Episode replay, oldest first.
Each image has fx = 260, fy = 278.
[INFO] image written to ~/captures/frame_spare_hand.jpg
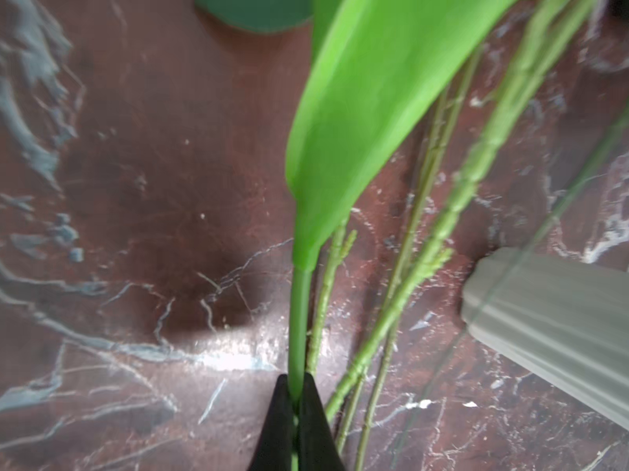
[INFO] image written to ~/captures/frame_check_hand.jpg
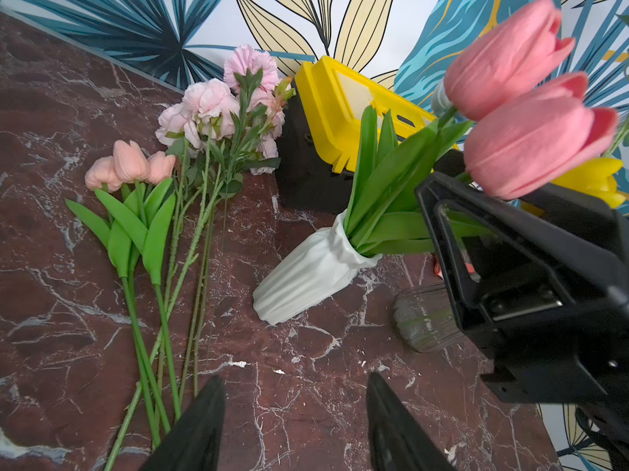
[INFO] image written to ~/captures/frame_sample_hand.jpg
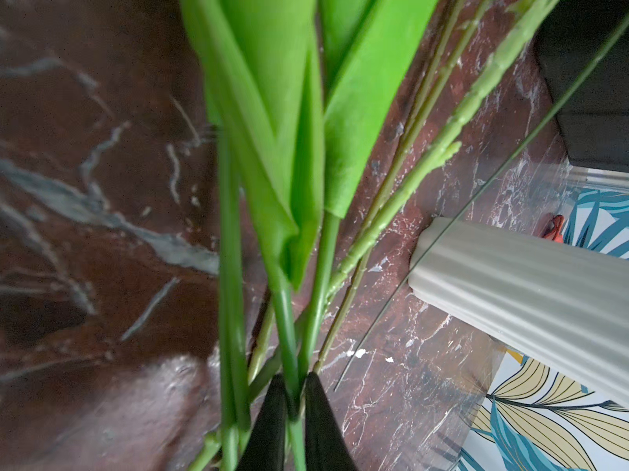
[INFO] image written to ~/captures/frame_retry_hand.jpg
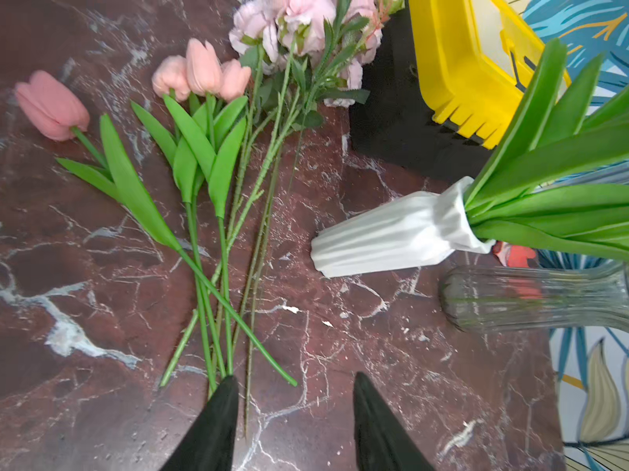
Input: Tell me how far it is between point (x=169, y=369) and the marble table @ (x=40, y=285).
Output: around 117 millimetres
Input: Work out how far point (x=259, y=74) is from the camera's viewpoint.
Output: around 312 millimetres
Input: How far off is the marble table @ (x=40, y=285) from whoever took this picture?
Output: around 188 millimetres
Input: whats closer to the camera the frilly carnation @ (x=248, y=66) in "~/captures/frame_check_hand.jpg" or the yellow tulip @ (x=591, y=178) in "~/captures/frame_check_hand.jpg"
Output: the yellow tulip
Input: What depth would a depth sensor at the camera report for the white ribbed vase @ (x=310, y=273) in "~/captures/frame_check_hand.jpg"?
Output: around 248 millimetres
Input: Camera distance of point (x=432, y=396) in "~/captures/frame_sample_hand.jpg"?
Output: around 330 millimetres
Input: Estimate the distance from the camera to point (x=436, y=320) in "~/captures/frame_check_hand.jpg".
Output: around 434 millimetres
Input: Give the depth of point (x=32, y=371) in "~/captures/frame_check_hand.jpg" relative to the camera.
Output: around 205 millimetres
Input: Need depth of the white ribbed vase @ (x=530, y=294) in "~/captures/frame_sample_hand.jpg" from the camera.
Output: around 133 millimetres
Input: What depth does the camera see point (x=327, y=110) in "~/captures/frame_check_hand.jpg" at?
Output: around 360 millimetres
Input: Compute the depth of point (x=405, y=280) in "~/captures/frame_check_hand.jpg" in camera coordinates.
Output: around 568 millimetres
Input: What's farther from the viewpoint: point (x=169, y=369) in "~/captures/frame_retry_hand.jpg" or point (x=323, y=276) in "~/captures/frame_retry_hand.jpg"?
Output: point (x=323, y=276) in "~/captures/frame_retry_hand.jpg"
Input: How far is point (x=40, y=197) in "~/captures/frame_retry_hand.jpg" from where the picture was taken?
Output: around 198 millimetres
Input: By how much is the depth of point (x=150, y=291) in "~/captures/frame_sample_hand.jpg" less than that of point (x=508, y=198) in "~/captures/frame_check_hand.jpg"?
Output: 49 millimetres
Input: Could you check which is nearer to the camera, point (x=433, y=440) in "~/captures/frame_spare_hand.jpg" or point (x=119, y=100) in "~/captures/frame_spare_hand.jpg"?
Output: point (x=119, y=100) in "~/captures/frame_spare_hand.jpg"
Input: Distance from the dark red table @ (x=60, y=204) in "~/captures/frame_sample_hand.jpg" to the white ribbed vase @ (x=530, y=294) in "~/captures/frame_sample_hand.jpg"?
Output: around 179 millimetres
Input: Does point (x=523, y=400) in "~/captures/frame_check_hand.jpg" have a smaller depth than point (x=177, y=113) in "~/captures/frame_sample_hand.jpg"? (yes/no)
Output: no
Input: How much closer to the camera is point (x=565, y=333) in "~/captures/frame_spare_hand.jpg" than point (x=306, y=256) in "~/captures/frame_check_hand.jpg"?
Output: 121 millimetres
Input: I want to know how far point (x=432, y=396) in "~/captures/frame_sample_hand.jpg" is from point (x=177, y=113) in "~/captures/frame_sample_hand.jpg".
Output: around 381 millimetres
